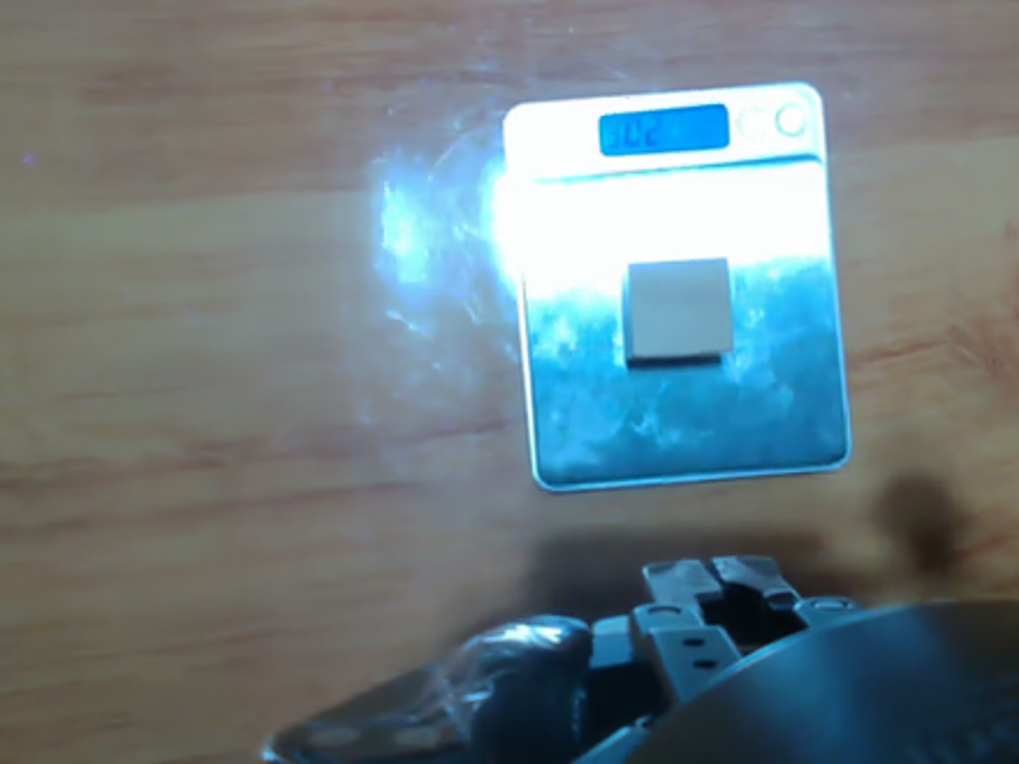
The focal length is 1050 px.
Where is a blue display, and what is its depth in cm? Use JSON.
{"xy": [686, 128], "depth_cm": 34.8}
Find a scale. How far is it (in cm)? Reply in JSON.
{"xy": [665, 184], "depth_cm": 34.6}
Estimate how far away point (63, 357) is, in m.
0.357
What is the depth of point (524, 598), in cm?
35.5
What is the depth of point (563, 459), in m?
0.344
